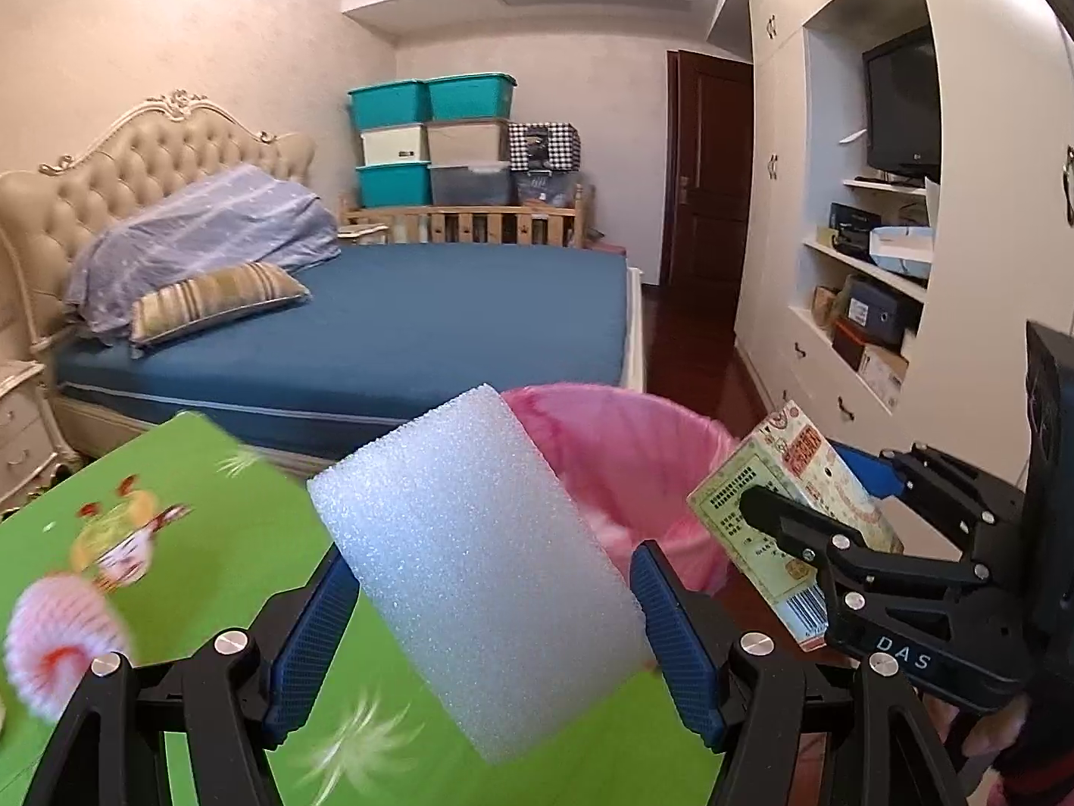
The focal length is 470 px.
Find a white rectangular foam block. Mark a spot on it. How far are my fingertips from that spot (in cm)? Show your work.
Where the fingertips would meet: pixel (494, 555), depth ≈ 13.1 cm
White rectangular foam block: pixel (470, 577), depth ≈ 9.7 cm
Ahead = object depth - fingertip depth = 9.7 - 13.1 = -3.4 cm
Right of the fingertips ≈ -0.5 cm
Down from the fingertips ≈ -0.4 cm
Total distance = sqrt(ahead^2 + right^2 + down^2) = sqrt((-3.4)^2 + (-0.5)^2 + (-0.4)^2) = 3.5 cm
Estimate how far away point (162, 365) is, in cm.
97.7
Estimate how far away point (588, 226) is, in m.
3.221
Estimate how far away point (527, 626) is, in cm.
9.6
